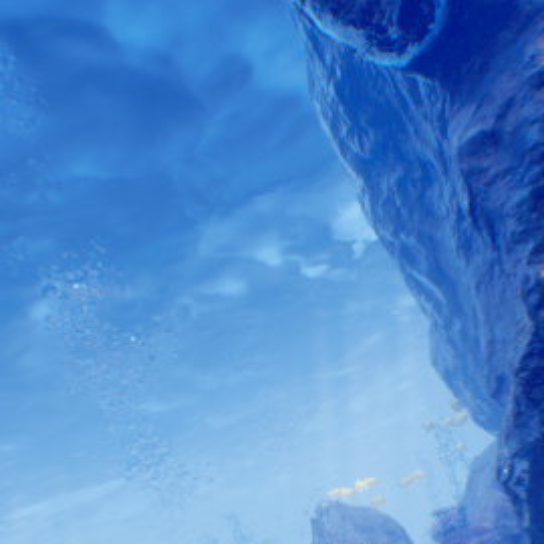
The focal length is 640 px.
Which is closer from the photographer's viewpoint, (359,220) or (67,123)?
(67,123)

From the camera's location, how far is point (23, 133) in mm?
12631

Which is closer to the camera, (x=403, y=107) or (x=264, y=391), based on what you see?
(x=403, y=107)

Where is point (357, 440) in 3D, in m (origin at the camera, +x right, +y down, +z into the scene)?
(8.72, 17.15, 62.93)

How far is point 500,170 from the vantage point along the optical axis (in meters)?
6.42

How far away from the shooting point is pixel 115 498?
4108 cm

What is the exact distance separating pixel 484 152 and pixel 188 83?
303 inches

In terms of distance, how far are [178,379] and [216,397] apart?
15.4 ft

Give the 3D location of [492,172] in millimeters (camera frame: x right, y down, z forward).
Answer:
(2200, -938, 6493)

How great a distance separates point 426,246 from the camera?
37.2ft

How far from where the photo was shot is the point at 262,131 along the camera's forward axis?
49.5ft

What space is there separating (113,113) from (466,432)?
4278cm

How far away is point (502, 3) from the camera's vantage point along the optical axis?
677 cm

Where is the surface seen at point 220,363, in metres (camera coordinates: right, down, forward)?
(-2.03, 3.93, 26.78)

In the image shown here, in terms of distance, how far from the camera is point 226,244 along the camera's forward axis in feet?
61.1

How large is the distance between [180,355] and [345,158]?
46.5ft

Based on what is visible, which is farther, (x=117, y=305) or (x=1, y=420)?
(x=1, y=420)

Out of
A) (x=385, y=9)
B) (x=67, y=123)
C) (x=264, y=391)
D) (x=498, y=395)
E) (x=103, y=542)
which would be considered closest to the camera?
(x=385, y=9)

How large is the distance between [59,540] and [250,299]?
33258 mm

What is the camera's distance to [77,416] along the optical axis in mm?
25483

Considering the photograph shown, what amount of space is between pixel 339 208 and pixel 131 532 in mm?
46866

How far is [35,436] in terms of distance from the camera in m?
25.6

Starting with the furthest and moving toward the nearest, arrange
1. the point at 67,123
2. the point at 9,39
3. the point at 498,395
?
the point at 67,123 → the point at 9,39 → the point at 498,395
